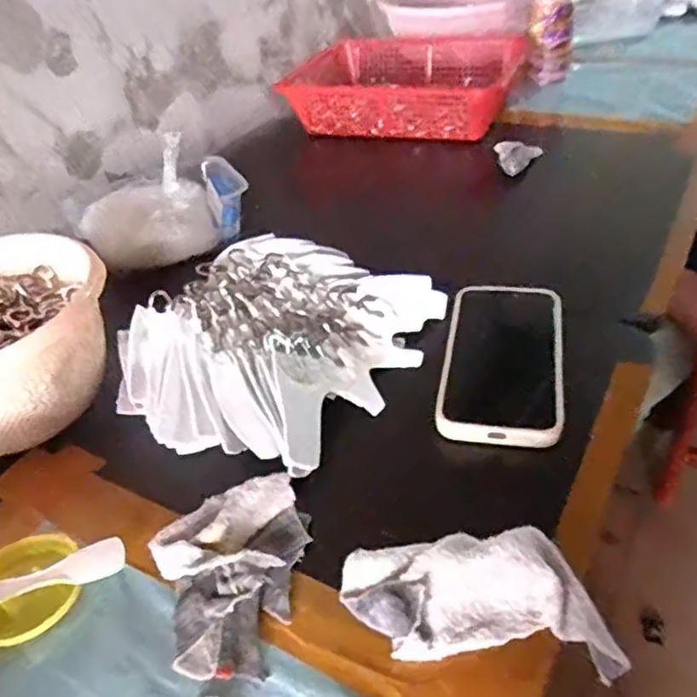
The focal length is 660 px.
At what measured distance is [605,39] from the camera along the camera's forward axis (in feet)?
3.65

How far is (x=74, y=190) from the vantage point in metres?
0.69

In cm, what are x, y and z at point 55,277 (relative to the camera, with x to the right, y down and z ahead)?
(-23.2, -5.6, 52.0)

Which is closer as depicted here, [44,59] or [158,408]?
[158,408]

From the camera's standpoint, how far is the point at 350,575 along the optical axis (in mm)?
354

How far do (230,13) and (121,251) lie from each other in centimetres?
39.1

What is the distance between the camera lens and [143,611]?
357mm

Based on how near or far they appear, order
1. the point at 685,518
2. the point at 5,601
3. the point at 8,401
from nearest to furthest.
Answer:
the point at 5,601 → the point at 8,401 → the point at 685,518

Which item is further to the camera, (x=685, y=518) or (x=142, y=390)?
(x=685, y=518)

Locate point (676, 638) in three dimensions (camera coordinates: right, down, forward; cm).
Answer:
(50.2, 44.5, 100.5)

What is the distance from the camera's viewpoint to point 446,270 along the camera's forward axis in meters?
0.94

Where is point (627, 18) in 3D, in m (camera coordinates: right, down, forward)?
(0.455, -0.538, 1.068)

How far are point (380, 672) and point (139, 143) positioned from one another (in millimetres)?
637

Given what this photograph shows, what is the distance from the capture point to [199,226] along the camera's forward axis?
25.86 inches

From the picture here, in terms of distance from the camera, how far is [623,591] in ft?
3.42

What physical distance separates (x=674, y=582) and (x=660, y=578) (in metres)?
0.02

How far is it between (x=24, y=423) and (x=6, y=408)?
1.5 centimetres

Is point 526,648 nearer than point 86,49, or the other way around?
point 526,648

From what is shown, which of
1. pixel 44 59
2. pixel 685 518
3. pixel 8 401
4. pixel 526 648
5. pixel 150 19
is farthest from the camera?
pixel 685 518

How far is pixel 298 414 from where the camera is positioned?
42.0cm

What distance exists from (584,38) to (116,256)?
93.6cm

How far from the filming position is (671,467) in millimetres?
1133

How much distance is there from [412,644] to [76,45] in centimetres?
63.6
